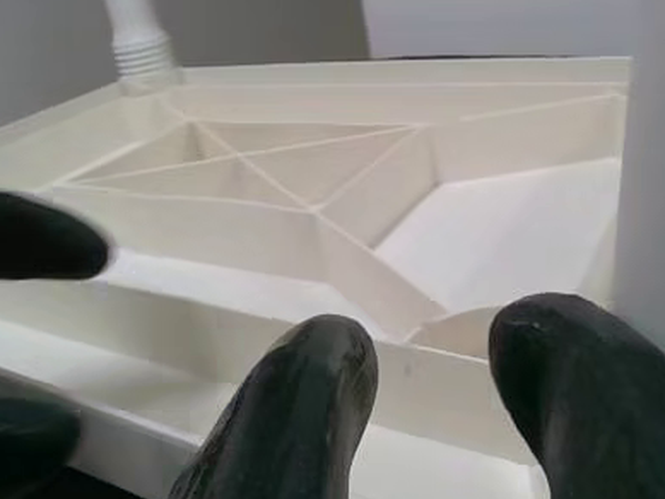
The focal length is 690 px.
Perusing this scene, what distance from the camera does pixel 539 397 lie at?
82 millimetres

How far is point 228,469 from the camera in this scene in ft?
0.211

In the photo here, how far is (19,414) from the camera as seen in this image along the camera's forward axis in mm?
144

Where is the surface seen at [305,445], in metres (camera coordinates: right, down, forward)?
(-0.003, 0.018, 0.065)

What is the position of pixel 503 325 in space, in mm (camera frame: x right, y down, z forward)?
(23, 10, 92)

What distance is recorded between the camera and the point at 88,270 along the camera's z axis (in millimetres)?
178

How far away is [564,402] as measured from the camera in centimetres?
7.4

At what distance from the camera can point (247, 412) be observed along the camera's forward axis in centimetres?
7.0

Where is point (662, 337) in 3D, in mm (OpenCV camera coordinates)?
(44, 12, 89)

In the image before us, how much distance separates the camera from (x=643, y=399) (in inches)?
2.57

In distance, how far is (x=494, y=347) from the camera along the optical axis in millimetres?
94

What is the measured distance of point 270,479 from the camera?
0.202 ft
